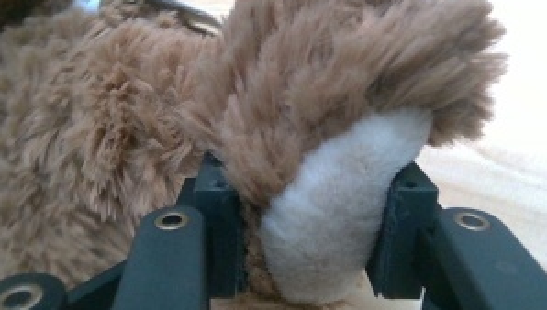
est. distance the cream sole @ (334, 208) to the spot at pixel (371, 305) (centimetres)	8.1
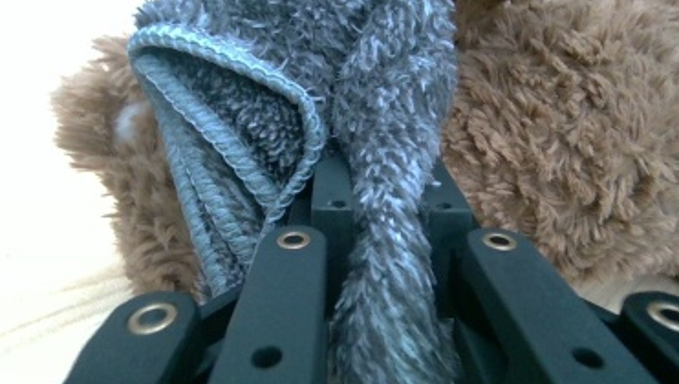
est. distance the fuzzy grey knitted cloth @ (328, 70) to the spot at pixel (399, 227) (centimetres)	4.7
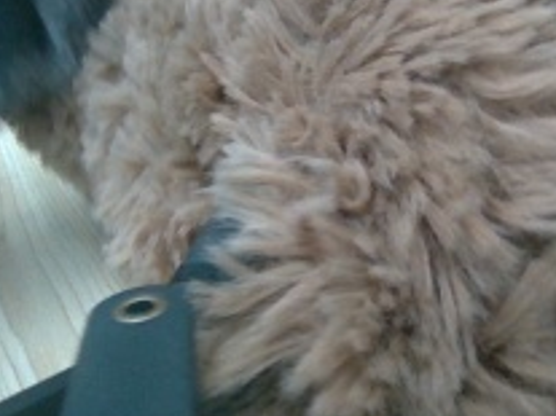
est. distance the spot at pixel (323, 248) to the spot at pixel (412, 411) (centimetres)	2.3
